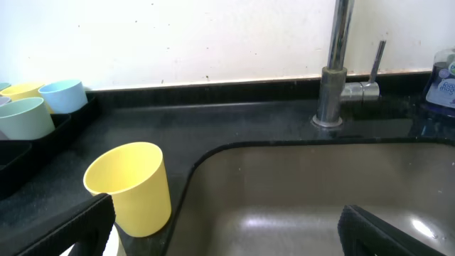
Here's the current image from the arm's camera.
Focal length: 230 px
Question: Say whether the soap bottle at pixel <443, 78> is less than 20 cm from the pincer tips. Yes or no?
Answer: no

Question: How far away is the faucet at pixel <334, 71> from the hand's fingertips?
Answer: approximately 32 cm

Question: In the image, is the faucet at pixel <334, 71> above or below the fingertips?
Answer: above

